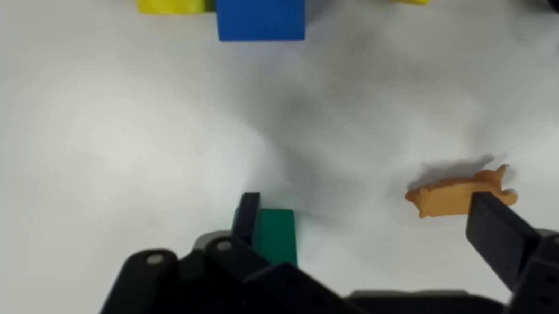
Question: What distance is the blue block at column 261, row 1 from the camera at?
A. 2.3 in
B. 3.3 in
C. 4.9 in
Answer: C.

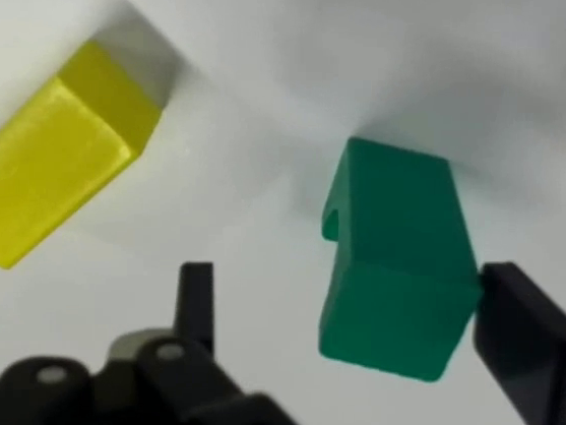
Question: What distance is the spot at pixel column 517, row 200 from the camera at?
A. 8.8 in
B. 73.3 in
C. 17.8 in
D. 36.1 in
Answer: A.

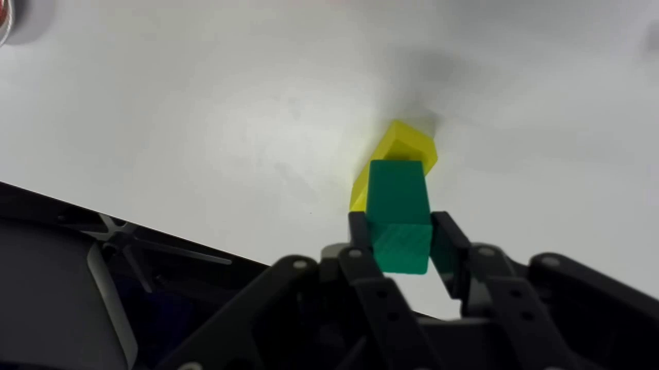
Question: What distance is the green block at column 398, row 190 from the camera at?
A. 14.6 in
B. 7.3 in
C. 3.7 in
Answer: B.

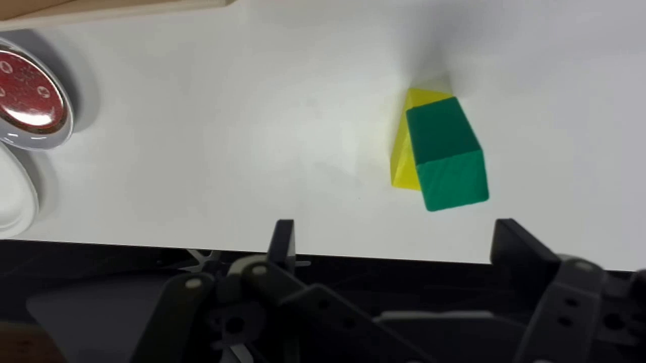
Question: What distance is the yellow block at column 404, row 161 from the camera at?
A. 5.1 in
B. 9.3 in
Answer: B.

